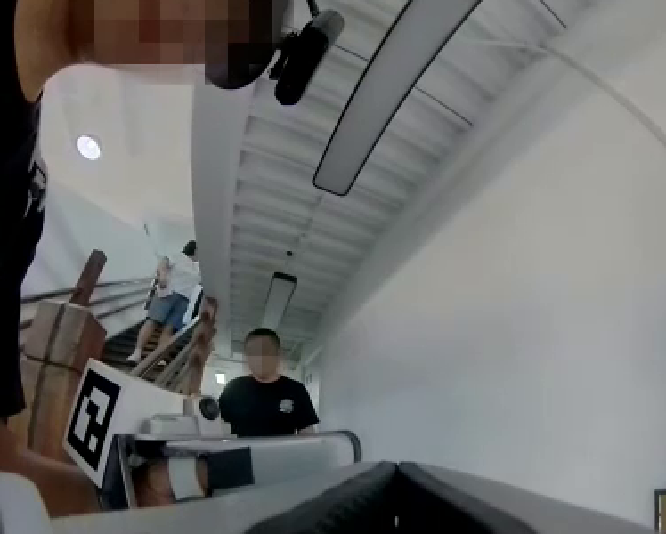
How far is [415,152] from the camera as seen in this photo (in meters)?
1.931

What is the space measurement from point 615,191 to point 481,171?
83.8 cm

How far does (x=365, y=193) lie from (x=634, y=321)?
2.108 meters

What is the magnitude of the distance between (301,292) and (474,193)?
2.820m

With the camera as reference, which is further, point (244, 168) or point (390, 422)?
point (244, 168)

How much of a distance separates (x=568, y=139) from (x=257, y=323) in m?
4.782

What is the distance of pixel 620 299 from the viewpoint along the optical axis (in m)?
0.492

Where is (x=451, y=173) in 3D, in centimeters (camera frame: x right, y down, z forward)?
(76.2, -66.1, 170.0)

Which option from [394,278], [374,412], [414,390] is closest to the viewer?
[414,390]

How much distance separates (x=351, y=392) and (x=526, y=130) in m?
2.377

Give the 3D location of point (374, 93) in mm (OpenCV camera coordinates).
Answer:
(162, -836, 1224)

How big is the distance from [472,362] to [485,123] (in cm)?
147.8

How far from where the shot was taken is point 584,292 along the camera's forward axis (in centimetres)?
61.5

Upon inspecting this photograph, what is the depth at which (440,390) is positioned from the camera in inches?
45.64

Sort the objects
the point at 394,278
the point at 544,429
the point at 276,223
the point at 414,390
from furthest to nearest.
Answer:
the point at 276,223
the point at 394,278
the point at 414,390
the point at 544,429

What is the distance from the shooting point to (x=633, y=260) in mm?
486

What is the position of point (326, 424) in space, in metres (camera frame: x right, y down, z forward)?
(-0.141, 1.816, 2.807)

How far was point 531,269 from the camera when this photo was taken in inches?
34.21

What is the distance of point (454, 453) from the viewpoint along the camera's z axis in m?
0.914

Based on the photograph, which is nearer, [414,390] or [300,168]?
[414,390]

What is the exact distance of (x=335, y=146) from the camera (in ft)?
4.901

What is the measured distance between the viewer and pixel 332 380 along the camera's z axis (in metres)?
2.990

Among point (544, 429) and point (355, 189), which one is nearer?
point (544, 429)
